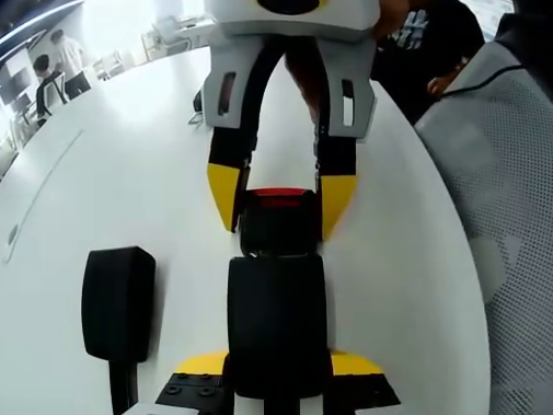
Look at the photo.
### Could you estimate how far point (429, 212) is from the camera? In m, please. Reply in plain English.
0.180 m, roughly.

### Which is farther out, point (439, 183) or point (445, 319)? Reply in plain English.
Point (439, 183) is further.

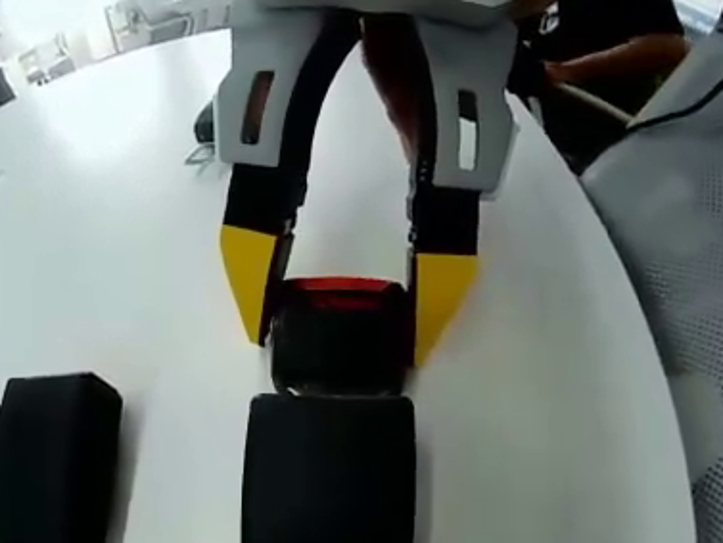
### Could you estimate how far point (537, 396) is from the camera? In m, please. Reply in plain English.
0.160 m, roughly.

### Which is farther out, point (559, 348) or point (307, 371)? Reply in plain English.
Point (559, 348) is further.

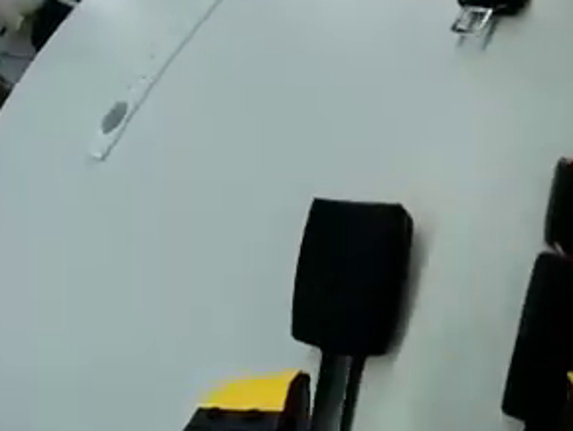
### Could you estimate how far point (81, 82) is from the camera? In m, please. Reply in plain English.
0.499 m, roughly.

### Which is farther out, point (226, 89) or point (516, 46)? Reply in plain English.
Point (226, 89) is further.

